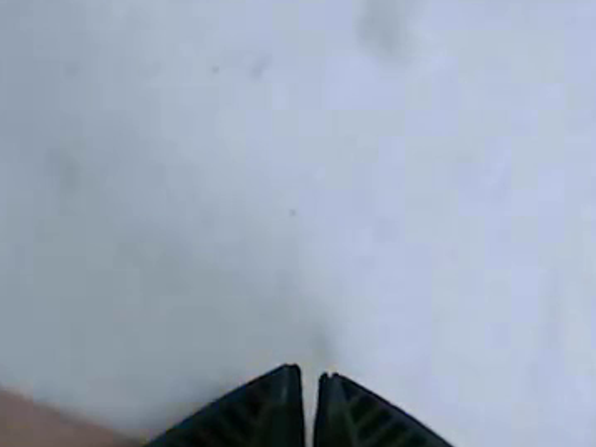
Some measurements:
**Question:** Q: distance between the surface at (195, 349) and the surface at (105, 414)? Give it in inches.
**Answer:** roughly 0.8 inches

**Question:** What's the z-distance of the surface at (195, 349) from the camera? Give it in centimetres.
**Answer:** roughly 14.3 centimetres

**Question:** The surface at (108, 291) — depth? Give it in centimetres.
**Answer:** roughly 14.5 centimetres

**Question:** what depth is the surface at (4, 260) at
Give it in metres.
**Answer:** roughly 0.147 metres

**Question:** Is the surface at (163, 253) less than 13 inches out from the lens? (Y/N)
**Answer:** Y

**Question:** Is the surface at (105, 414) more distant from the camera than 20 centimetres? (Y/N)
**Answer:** N

